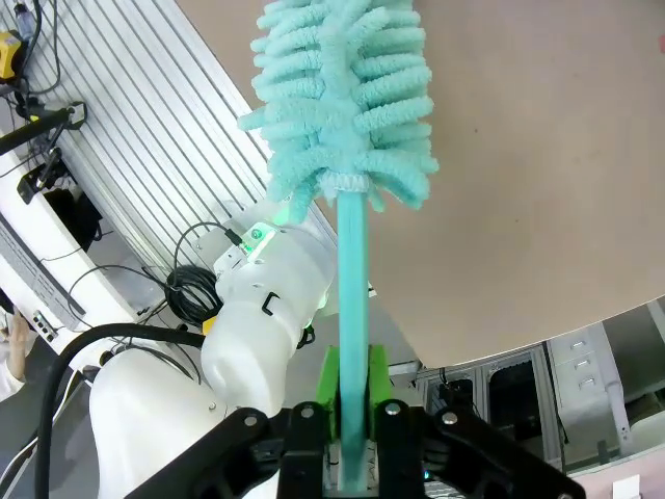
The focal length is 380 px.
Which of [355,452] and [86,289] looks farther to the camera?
[86,289]

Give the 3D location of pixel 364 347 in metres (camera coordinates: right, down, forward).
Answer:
(0.010, 0.029, 0.118)

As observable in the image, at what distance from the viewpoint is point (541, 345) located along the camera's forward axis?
1373 millimetres

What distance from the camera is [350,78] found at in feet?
0.343

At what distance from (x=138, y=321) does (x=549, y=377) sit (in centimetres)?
143.6

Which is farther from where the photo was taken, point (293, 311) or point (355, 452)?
point (293, 311)

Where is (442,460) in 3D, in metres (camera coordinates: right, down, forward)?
(0.032, 0.058, 0.093)

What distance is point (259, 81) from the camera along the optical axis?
0.117m

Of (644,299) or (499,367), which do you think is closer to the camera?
(644,299)

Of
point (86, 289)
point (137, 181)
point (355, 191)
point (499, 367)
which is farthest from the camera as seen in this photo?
point (499, 367)

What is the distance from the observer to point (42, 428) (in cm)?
33.8

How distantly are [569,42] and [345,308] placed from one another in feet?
1.018

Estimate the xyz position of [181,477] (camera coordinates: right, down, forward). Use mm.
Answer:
(-38, 55, 77)

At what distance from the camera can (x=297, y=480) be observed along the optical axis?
7.6 cm

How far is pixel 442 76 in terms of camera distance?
290 mm

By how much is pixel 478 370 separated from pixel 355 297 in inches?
63.37

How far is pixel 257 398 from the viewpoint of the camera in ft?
1.285

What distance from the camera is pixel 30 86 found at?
0.523 meters

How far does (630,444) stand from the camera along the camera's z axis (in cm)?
85.3

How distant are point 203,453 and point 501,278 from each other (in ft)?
1.249

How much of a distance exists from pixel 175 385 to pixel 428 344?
1.041ft

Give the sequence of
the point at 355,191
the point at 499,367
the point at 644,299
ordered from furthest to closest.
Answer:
1. the point at 499,367
2. the point at 644,299
3. the point at 355,191

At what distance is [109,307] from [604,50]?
0.885 m
